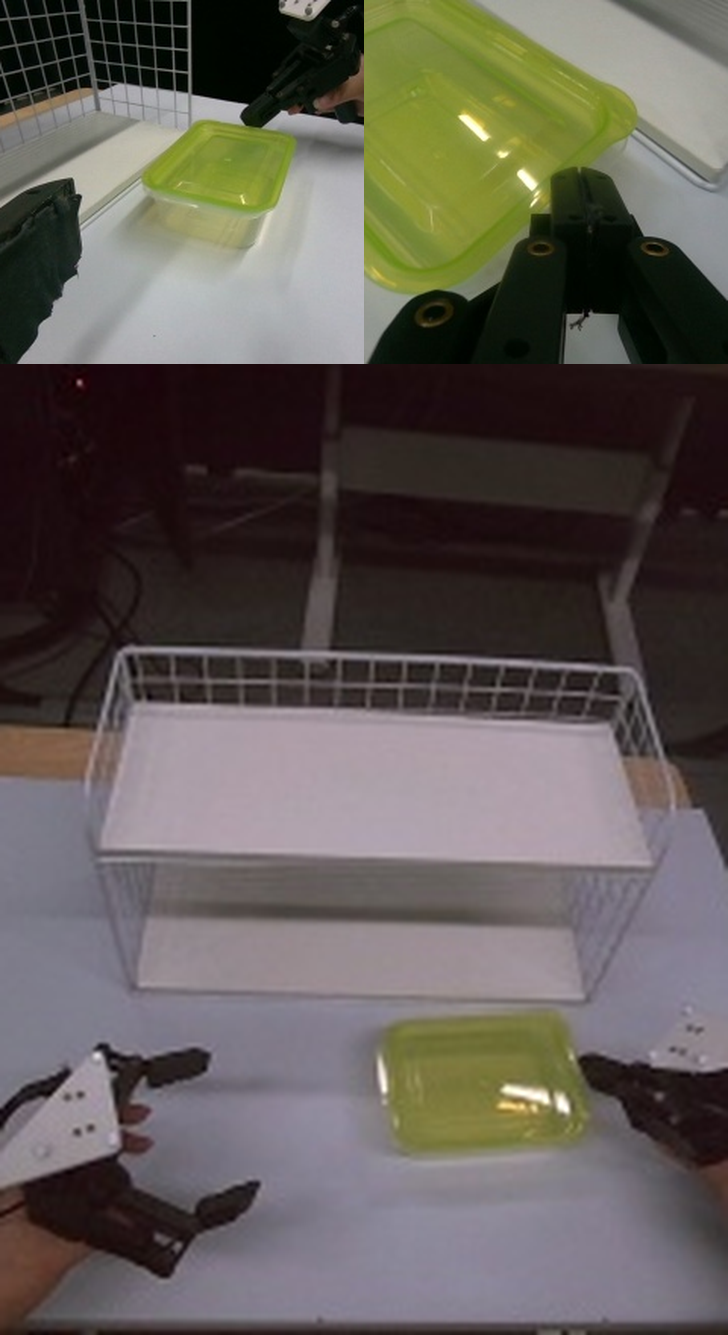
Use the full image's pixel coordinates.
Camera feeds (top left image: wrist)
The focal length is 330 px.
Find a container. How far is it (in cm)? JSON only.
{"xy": [223, 163], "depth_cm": 33.9}
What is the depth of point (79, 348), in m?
0.194
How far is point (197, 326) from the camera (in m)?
0.209
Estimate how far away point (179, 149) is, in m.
0.322
